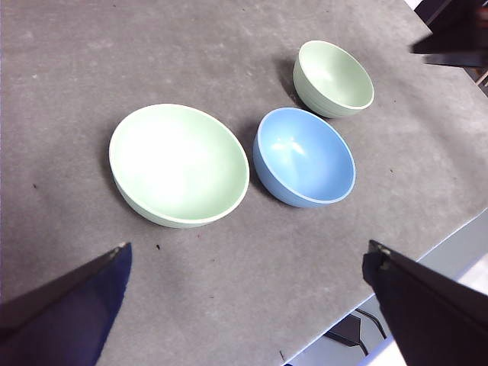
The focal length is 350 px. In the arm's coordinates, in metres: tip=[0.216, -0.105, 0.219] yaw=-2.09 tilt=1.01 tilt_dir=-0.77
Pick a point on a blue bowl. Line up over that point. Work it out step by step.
Blue bowl: pixel (305, 156)
Spot straight below the gripper: (157, 349)
Gap right in the picture ≈ 0.164 m
Gap up in the picture ≈ 0.248 m
Picture right, in the arm's axes = (cos(yaw), sin(yaw)) = (cos(-2.09), sin(-2.09)) = (-0.496, -0.868)
Picture up, in the arm's axes = (-sin(yaw), cos(yaw)) = (0.868, -0.496)
Move = gap right · picture right + gap up · picture up = 0.164 · (-0.496, -0.868) + 0.248 · (0.868, -0.496) = (0.134, -0.265) m
Target = tip + move = (0.216, -0.105) + (0.134, -0.265) = (0.350, -0.370) m
Distance to move = √(0.134² + (-0.265)²) = 0.297 m
Lined up before the move (within 0.02 m)? 0.297 ≥ 0.02, so no
